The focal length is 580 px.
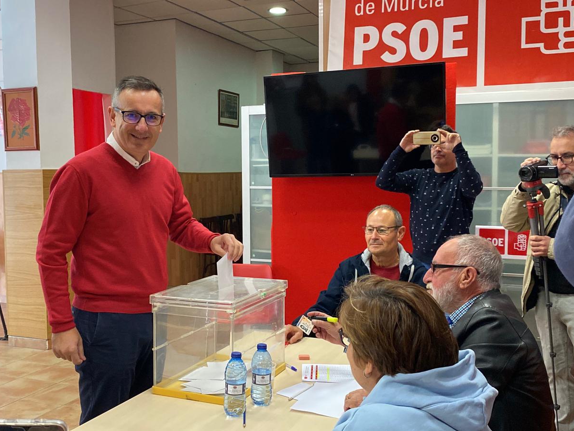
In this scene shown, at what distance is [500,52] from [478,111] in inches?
17.0

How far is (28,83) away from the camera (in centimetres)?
509

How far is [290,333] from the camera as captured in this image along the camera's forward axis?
8.31 feet

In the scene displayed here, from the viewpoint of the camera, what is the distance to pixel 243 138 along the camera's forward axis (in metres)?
4.87

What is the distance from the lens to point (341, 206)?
394 cm

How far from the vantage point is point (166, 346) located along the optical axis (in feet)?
6.82

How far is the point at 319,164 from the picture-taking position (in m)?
3.89

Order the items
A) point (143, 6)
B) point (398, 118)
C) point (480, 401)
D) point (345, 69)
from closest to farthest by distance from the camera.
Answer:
point (480, 401) < point (398, 118) < point (345, 69) < point (143, 6)

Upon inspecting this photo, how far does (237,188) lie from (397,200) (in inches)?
198

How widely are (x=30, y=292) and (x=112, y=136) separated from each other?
3.41 metres

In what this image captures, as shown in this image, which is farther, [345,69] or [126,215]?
[345,69]

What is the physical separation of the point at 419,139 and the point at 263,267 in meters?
1.32

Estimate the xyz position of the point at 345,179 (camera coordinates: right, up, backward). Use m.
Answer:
(0.39, 0.24, -3.92)

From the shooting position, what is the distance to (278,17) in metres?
6.98

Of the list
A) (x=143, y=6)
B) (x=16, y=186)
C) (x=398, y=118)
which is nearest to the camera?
(x=398, y=118)

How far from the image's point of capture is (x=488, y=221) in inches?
166

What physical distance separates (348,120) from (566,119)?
1527 mm

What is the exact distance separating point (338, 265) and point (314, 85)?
1209 millimetres

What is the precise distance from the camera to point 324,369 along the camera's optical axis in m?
2.17

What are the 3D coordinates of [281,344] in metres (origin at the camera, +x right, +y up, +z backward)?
(-0.02, -0.51, -2.29)

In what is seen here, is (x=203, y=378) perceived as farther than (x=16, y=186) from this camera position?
No

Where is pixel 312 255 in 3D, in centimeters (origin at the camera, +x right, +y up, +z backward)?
(17, -28, -403)

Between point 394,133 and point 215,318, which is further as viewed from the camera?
point 394,133
